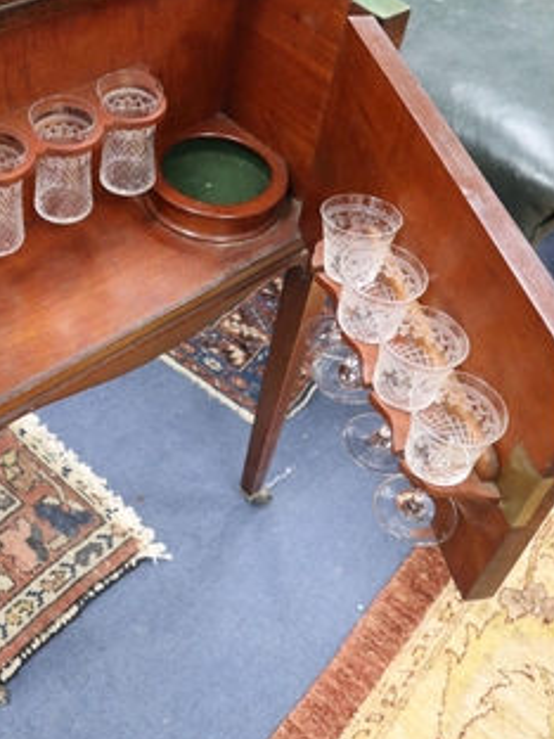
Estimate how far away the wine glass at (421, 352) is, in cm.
74.5
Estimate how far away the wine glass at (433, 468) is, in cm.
71.9
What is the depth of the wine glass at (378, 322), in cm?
78.3
